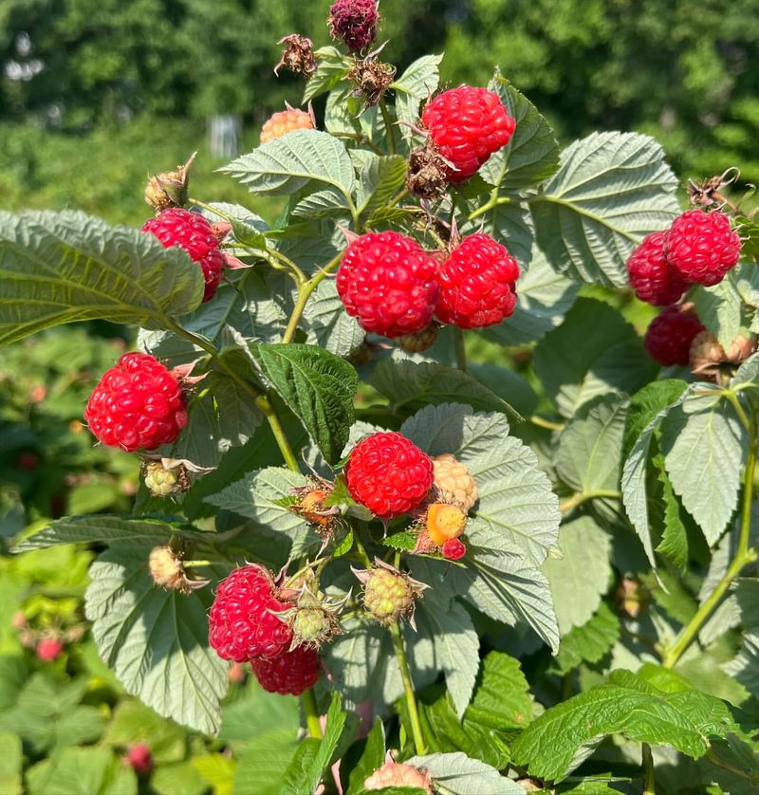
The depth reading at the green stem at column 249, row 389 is 0.269 m.
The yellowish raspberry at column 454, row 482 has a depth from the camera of 0.272 m.
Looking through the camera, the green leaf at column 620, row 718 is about 0.255 m away.
